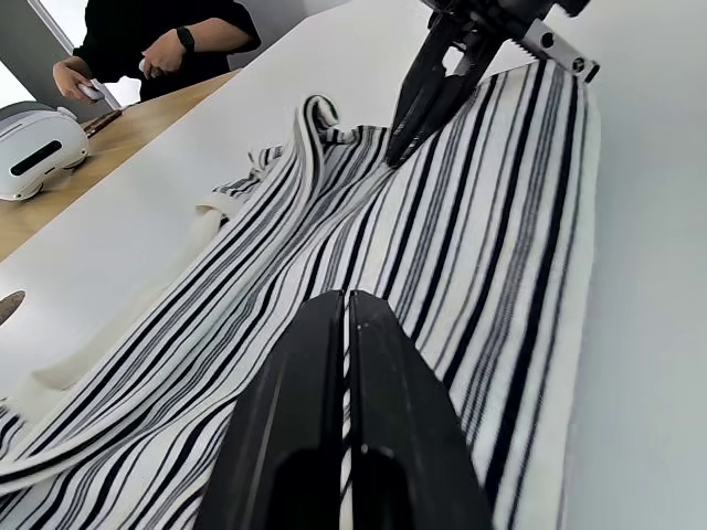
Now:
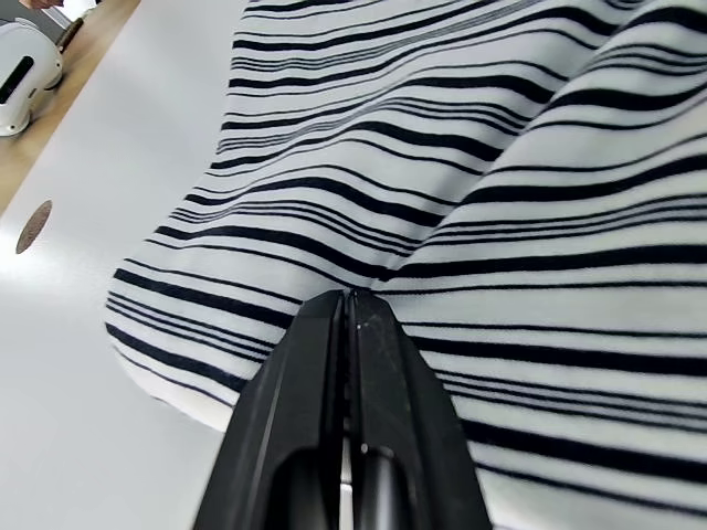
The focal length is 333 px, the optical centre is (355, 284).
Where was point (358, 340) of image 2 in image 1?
on the gripper
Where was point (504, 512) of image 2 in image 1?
out of view
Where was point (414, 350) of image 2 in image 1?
on the gripper
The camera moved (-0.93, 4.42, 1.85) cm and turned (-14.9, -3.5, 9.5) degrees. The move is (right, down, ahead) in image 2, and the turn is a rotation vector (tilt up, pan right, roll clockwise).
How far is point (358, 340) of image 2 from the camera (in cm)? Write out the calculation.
Match in image 1: it moves with the camera, so can't triangulate
Estimated depth ~ 7.0 cm
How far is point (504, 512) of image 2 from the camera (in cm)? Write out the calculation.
Match in image 1: out of view, so can't triangulate
Estimated depth ~ 7.2 cm
